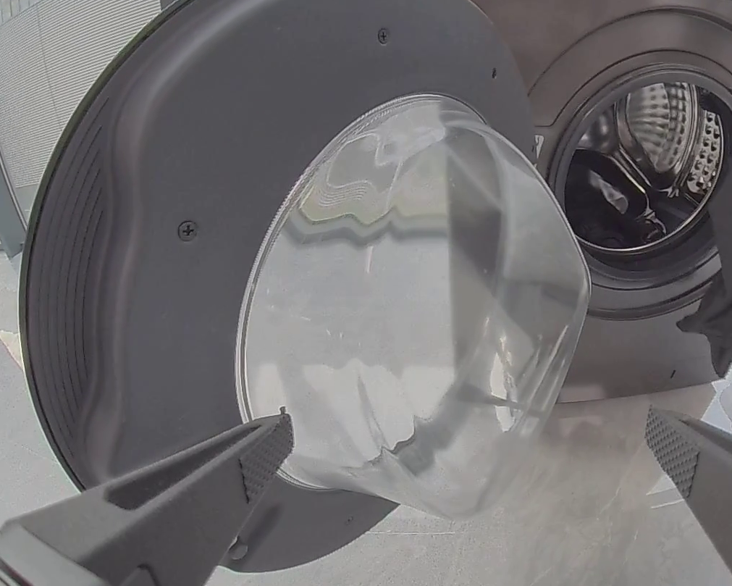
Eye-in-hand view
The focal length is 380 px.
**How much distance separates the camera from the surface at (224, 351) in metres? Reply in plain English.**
0.169m from the camera.

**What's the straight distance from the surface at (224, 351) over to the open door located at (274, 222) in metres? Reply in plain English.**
approx 0.060m

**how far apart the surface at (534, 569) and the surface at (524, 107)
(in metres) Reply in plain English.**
I get 0.627m.

